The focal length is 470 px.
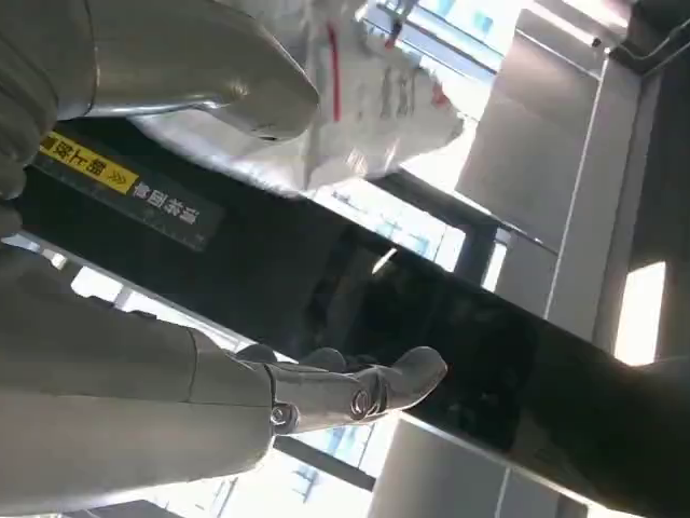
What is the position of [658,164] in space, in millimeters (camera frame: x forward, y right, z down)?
(2950, 1939, -585)

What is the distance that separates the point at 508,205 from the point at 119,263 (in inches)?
115.73

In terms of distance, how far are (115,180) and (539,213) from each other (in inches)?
119.21

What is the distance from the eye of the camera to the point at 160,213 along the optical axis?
0.419 m

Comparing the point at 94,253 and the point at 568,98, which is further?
the point at 568,98

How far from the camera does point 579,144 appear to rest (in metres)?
3.260

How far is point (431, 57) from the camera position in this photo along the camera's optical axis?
3.426 m

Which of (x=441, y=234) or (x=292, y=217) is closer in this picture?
(x=292, y=217)

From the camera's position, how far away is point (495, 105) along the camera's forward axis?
128.23 inches

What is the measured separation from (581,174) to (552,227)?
15.66 inches

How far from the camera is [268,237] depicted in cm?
43.9

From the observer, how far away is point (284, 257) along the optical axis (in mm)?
438

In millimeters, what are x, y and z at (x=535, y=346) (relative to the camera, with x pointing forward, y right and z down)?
(478, 192, 89)

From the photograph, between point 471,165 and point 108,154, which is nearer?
point 108,154

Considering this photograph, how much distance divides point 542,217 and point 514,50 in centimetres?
130.6

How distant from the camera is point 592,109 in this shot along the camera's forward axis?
3.361m

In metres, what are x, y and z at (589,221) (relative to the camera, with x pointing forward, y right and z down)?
(2.968, 1.525, -0.233)

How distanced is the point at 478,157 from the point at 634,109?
119.7 centimetres

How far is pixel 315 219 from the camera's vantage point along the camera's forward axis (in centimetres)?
45.6

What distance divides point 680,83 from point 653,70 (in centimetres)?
21.6

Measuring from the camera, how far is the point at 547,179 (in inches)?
123.49
